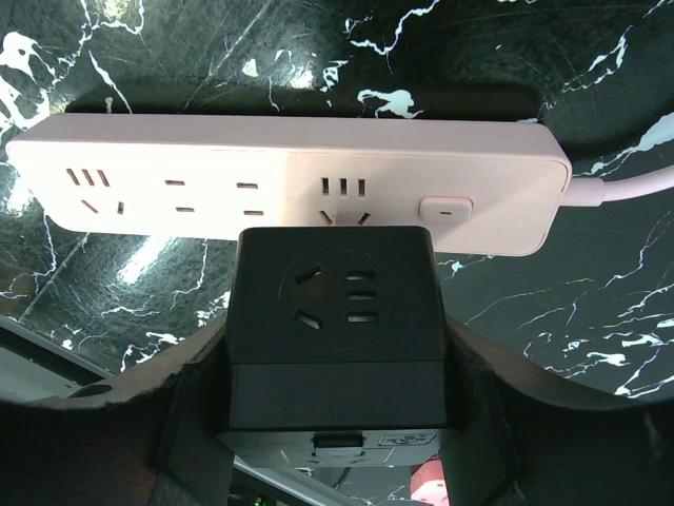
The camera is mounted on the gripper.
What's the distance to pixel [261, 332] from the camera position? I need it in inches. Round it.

It's about 4 inches away.

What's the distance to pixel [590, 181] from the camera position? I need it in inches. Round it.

It's about 6 inches away.

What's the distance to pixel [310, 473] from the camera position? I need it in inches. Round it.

It's about 15 inches away.

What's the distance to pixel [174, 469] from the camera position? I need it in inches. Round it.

It's about 3 inches away.

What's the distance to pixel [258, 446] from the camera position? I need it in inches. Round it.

It's about 4 inches away.

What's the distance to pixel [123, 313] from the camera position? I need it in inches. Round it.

It's about 10 inches away.

